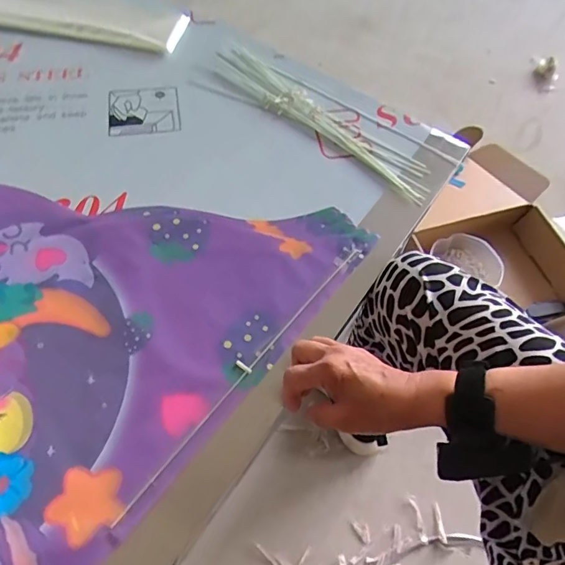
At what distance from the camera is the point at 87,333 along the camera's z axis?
1.586ft

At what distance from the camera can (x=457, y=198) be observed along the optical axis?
1197mm

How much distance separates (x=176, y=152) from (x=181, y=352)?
307 mm

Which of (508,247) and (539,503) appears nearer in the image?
(539,503)

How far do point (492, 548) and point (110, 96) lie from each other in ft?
2.259

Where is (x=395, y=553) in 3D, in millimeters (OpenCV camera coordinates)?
(187, 449, 799)

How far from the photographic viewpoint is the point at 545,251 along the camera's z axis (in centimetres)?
114.1

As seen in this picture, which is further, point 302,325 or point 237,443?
point 237,443

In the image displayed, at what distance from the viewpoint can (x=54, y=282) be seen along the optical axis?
511 millimetres

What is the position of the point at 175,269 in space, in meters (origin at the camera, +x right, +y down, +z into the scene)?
(-0.117, -0.014, 0.524)

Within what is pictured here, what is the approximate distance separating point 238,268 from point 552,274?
0.939 meters

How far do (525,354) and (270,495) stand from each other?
1.832 feet

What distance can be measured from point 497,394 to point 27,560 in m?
0.388

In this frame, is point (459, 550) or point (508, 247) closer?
point (459, 550)

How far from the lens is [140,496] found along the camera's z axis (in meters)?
0.409

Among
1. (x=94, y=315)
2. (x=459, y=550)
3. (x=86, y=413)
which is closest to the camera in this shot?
(x=86, y=413)

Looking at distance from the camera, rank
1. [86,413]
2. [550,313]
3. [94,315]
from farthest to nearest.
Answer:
[550,313]
[94,315]
[86,413]

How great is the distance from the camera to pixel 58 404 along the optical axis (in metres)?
0.448

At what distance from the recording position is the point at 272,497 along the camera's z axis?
0.832 meters

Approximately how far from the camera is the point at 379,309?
521 millimetres

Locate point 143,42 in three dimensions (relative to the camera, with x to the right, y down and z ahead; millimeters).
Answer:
(-213, -369, 739)

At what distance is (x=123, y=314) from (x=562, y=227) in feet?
3.302

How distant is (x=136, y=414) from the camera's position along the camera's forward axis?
44.7 cm
